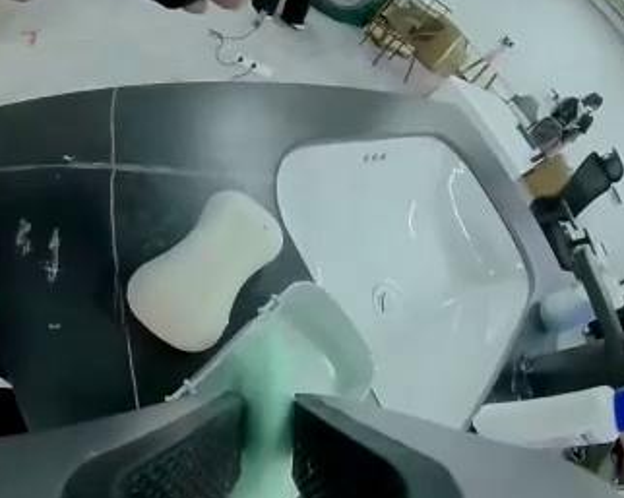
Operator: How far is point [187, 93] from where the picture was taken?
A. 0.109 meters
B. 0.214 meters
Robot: B.
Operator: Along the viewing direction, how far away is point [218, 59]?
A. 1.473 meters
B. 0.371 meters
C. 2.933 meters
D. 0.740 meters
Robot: A.
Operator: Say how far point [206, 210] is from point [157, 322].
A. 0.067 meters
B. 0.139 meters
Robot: A.
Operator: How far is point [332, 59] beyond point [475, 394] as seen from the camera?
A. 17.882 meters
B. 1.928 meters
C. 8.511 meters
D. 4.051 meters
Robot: B.
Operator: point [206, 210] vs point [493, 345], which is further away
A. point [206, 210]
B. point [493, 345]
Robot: B.
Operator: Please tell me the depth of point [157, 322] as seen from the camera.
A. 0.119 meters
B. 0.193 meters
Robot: A.
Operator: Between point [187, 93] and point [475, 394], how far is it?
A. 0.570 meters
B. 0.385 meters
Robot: B.
